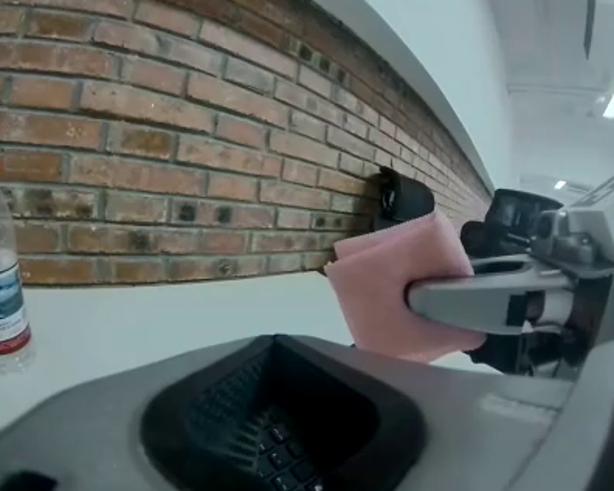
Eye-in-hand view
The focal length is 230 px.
Looking at this photo, what's the depth of the pink cloth located at (393,290)?
a. 1.9cm
b. 4.0cm
c. 8.1cm
d. 16.6cm
Answer: d
What's the z-distance of the spot at (348,20) from the camera?
a. 43.6cm
b. 68.2cm
c. 27.9cm
d. 17.9cm
Answer: a
Range to the spot at (270,220)?
a. 54.3cm
b. 88.0cm
Answer: a
